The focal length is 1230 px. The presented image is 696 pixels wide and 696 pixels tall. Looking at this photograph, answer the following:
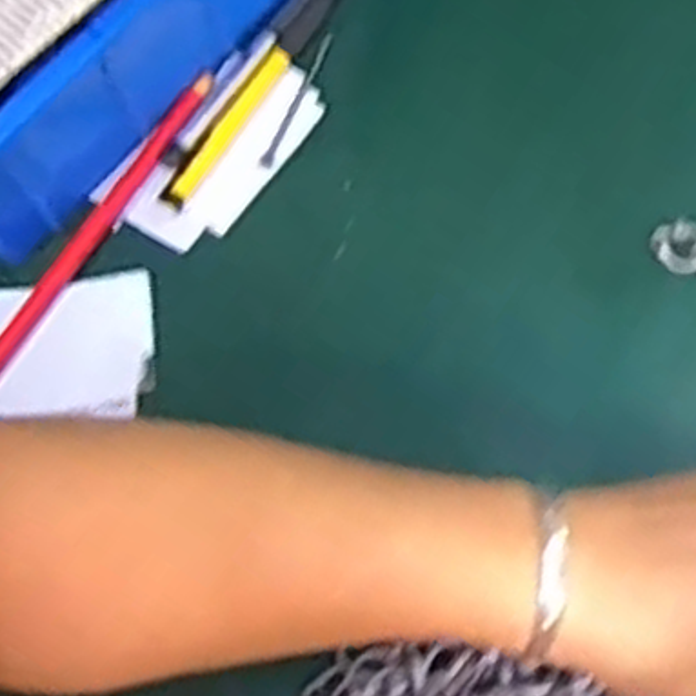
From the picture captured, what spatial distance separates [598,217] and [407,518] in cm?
19.5

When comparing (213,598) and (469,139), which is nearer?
(213,598)

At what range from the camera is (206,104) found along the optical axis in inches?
21.79

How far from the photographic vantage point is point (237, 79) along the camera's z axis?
556 mm

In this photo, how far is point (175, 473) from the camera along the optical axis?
14.77 inches

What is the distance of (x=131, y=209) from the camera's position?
0.540 m

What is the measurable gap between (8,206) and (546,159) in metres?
0.229

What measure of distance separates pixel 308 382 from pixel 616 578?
17.2cm

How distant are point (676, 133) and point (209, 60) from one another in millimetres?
213

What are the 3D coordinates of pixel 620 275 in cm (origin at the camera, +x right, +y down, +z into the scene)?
(11.2, -3.0, 50.1)

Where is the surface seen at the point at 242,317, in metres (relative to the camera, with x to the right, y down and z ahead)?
(-0.043, -0.013, 0.518)

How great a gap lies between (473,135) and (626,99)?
70mm

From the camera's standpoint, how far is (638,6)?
546 millimetres

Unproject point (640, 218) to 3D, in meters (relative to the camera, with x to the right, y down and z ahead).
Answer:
(0.123, -0.054, 0.508)

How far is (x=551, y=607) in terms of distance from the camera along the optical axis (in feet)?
1.212

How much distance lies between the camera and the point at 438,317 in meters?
0.506

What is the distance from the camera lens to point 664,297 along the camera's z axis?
1.624 feet

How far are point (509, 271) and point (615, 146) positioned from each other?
0.246 feet

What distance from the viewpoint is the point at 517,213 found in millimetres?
515

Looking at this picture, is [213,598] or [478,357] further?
[478,357]
